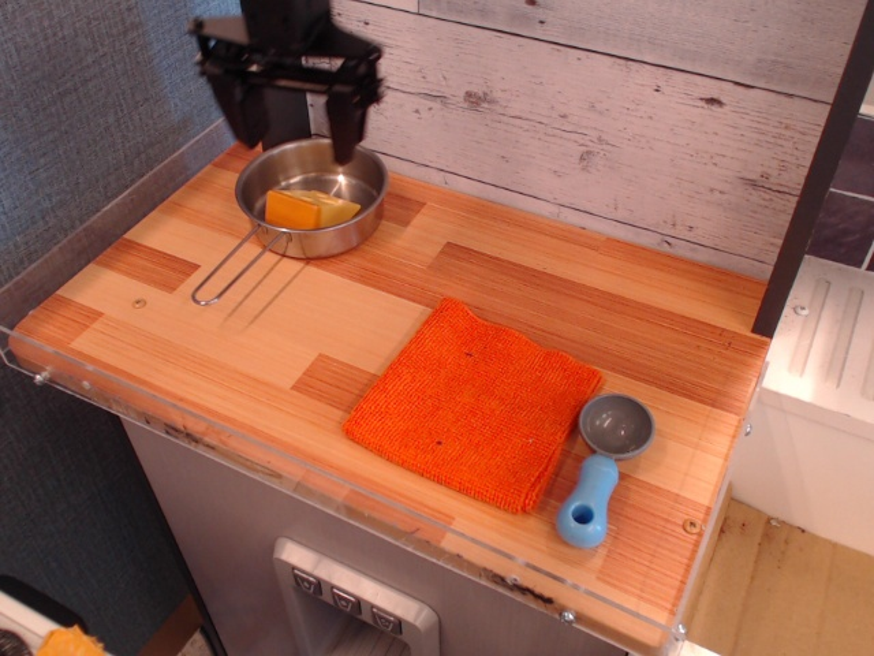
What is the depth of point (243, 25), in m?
0.424
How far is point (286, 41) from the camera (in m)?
0.404
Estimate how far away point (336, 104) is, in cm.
42.1
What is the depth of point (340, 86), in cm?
41.5
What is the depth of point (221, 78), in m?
0.428
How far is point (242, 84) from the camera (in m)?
0.442
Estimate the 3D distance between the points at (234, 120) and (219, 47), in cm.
3.8
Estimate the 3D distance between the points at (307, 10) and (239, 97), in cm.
6.5
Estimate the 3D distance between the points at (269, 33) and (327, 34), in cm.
3.0
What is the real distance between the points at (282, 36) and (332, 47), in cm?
2.5
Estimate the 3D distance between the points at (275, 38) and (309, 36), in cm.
1.8
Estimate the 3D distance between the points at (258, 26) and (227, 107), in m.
0.056
